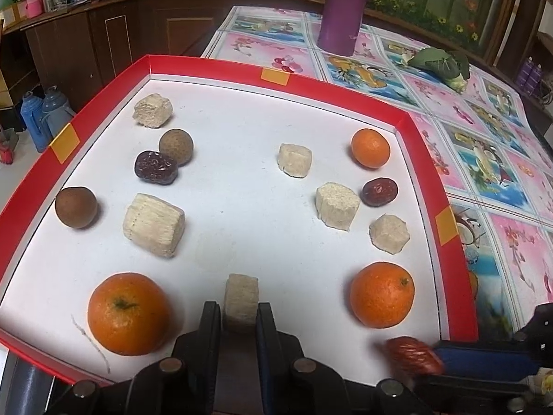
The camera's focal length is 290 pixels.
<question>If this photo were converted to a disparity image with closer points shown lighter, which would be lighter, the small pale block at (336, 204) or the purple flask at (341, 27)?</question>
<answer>the small pale block</answer>
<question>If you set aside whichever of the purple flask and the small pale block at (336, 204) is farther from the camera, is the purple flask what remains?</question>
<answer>no</answer>
